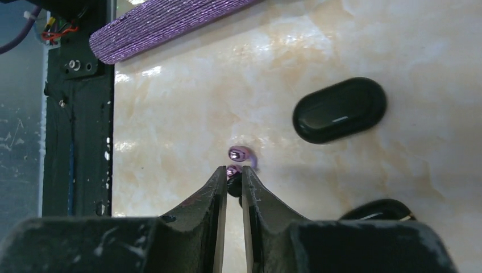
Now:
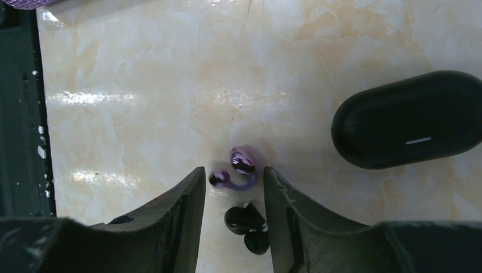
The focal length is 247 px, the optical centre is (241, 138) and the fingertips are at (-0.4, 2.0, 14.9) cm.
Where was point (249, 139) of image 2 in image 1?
[244, 134]
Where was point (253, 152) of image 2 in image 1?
[246, 143]
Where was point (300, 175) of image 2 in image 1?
[278, 156]
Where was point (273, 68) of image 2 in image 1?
[257, 87]
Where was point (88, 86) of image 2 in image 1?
[141, 108]
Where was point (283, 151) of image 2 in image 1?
[265, 140]
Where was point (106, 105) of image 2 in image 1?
[151, 120]
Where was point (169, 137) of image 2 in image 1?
[191, 137]
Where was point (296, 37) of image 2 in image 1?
[270, 67]
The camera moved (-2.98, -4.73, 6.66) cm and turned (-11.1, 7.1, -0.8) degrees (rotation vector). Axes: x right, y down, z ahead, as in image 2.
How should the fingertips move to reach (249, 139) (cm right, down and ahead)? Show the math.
Match in image 1: (244, 134)
Lens distortion: small
Corrected for the turn = (244, 134) rotated by (11.1, -7.1, 0.8) degrees = (213, 85)
Parallax in y = 85 − 139 = -54 px
Pixels from centre = 85 − 138 = -53 px
Depth = (focal length × move down − pixels from centre × move ahead) ÷ parallax = (247 × (-4.73) − (-53) × 6.66) ÷ (-54) = (-1168.31 − (-352.98)) ÷ (-54) = -815.33 ÷ (-54) = 15.1 cm
Right of the camera = (x − centre x) × depth ÷ focal length = (249 − 241) × 15.1 ÷ 247 = 0.5 cm
Down from the camera = (y − centre y) × depth ÷ focal length = (139 − 138) × 15.1 ÷ 247 = 0.1 cm
From the fingertips = (right, down, depth) − fingertips = (0.5, 0.1, 15.1) − (-0.4, 2.0, 14.9) = (0.9, -1.9, 0.2) cm
Between the fingers? no
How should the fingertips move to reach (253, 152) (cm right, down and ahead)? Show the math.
Match in image 1: (246, 143)
Lens distortion: small
Corrected for the turn = (246, 143) rotated by (11.1, -7.1, 0.8) degrees = (215, 94)
Parallax in y = 94 − 152 = -58 px
Pixels from centre = 94 − 138 = -44 px
Depth = (focal length × move down − pixels from centre × move ahead) ÷ parallax = (247 × (-4.73) − (-44) × 6.66) ÷ (-58) = (-1168.31 − (-293.04)) ÷ (-58) = -875.27 ÷ (-58) = 15.1 cm
Right of the camera = (x − centre x) × depth ÷ focal length = (253 − 241) × 15.1 ÷ 247 = 0.7 cm
Down from the camera = (y − centre y) × depth ÷ focal length = (152 − 138) × 15.1 ÷ 247 = 0.9 cm
From the fingertips = (right, down, depth) − fingertips = (0.7, 0.9, 15.1) − (-0.4, 2.0, 14.9) = (1.1, -1.1, 0.2) cm
Between the fingers? maybe
